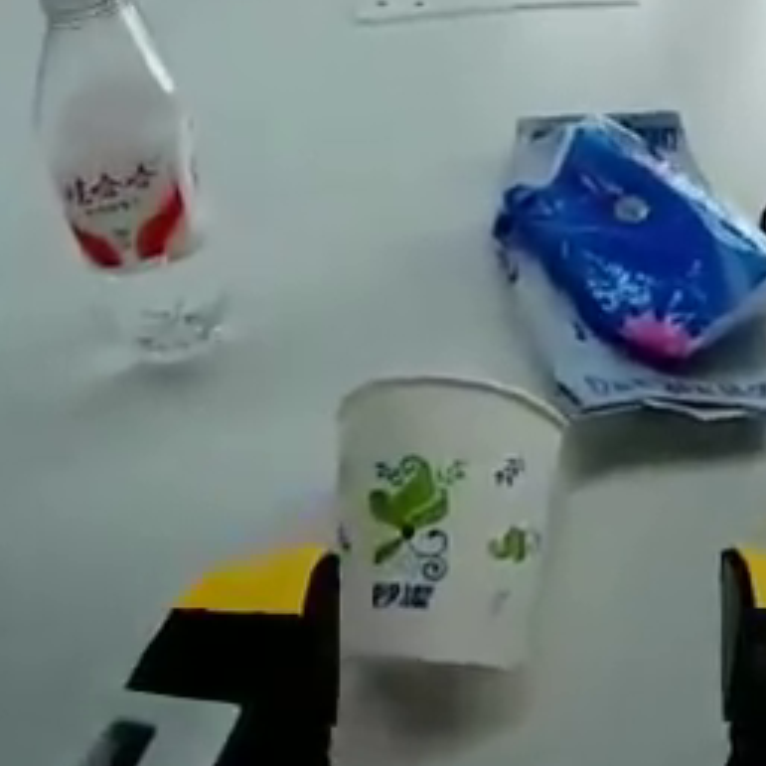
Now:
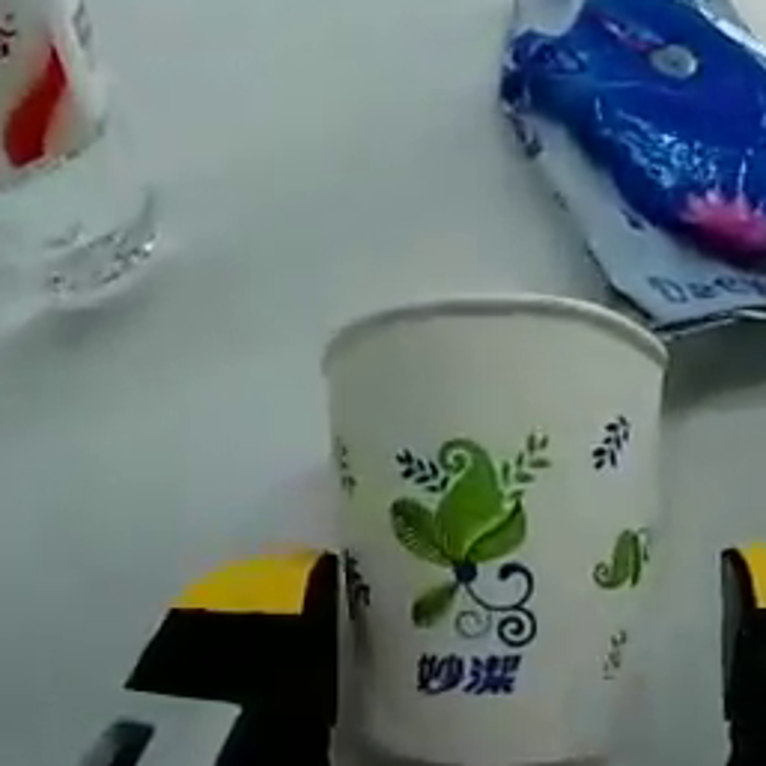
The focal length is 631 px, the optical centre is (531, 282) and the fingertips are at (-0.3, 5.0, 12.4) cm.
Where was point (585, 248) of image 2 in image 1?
[540, 352]
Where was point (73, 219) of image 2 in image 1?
[175, 300]
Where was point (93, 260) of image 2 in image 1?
[178, 330]
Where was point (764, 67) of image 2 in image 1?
[700, 214]
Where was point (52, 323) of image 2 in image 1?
[142, 374]
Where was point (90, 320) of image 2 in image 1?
[171, 375]
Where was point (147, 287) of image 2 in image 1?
[216, 356]
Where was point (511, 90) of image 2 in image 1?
[502, 229]
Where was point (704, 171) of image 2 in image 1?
[641, 297]
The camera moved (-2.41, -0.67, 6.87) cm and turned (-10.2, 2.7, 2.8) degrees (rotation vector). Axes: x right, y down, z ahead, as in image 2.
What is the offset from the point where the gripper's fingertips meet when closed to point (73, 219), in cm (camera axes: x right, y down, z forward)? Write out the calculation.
Same point in image 1: (175, 300)
Lens distortion: too large to triangulate
Depth: about 13.5 cm
Right of the camera: about -12.2 cm
Down from the camera: about -1.7 cm
From the fingertips = (right, down, depth) - fingertips = (-12.2, -1.7, 13.5) - (-0.3, 5.0, 12.4) = (-11.9, -6.7, 1.1) cm
Between the fingers? no
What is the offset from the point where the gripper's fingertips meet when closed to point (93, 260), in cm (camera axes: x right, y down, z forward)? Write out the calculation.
Same point in image 1: (178, 330)
Lens distortion: too large to triangulate
Depth: about 15.1 cm
Right of the camera: about -12.7 cm
Down from the camera: about -0.6 cm
From the fingertips = (right, down, depth) - fingertips = (-12.7, -0.6, 15.1) - (-0.3, 5.0, 12.4) = (-12.4, -5.6, 2.7) cm
Between the fingers? no
